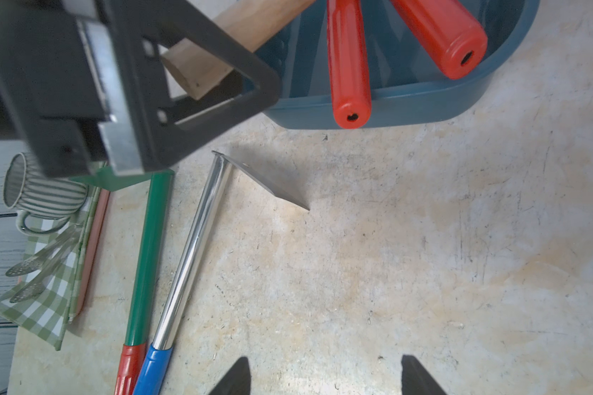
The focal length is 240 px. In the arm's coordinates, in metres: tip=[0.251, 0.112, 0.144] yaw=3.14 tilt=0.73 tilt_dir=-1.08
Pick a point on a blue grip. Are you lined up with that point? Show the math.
Blue grip: at (148, 384)
Spot straight below the gripper: (386, 308)
Error right in the picture ≈ -0.287 m
Error up in the picture ≈ -0.098 m
Picture right, in the arm's axes = (cos(yaw), sin(yaw)) = (cos(3.14), sin(3.14)) = (-1.000, 0.002)
Picture up, in the arm's axes = (-sin(yaw), cos(yaw)) = (-0.002, -1.000)
Move = error right × picture right + error up × picture up = -0.287 × (-1.000, 0.002) + (-0.098) × (-0.002, -1.000) = (0.287, 0.097) m
Goal = tip + move = (0.251, 0.112) + (0.287, 0.097) = (0.538, 0.209) m
Length of the move = √(0.287² + 0.097²) = 0.303 m
Lined up (within 0.02 m)? 0.303 ≥ 0.02, so no
